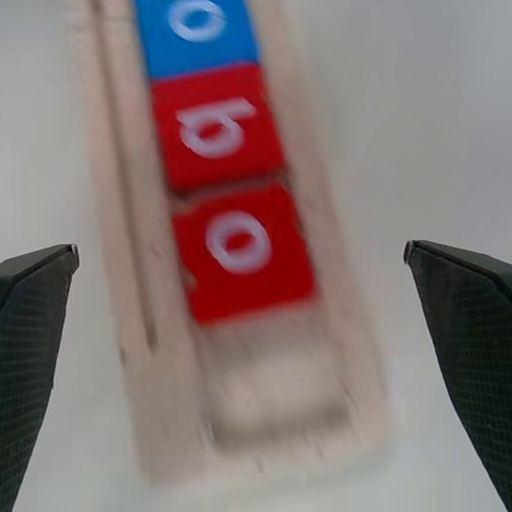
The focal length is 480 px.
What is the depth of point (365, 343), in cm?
11.0
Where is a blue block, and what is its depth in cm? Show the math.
Location: (194, 18)
Edges: (140, 33), (248, 13)
Span in the image = √((248 − 140)² + (33 − 13)²) = 110 px
Real span ≈ 2.9 cm
Depth = focal length × real span / span in the image = 480 × 2.9 / 110 = 12.7 cm
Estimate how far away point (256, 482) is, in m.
0.109
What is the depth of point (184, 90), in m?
0.119
